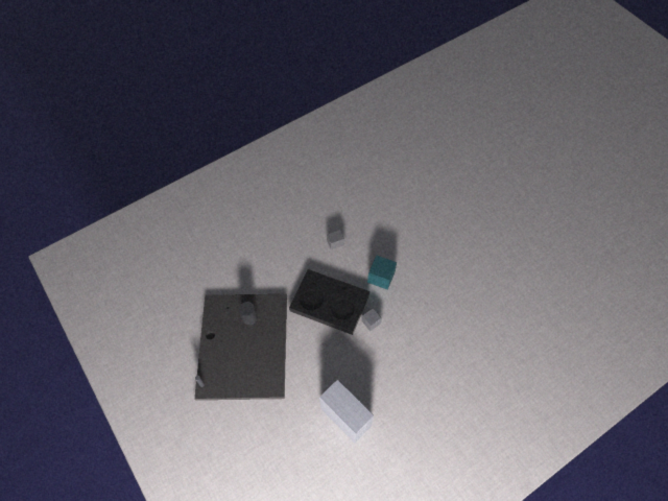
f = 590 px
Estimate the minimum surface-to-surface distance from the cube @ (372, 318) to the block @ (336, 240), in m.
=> 0.17 m
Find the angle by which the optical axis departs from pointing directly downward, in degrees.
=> 29°
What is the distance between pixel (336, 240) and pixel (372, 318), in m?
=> 0.19 m
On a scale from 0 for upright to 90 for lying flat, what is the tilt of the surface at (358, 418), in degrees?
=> 90°
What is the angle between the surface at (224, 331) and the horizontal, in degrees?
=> 0°
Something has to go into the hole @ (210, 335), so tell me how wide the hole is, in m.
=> 0.02 m
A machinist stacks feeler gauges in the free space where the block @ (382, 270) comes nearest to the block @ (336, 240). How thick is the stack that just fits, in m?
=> 0.08 m
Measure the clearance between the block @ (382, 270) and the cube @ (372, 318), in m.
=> 0.06 m
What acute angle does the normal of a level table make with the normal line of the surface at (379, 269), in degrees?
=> 1°
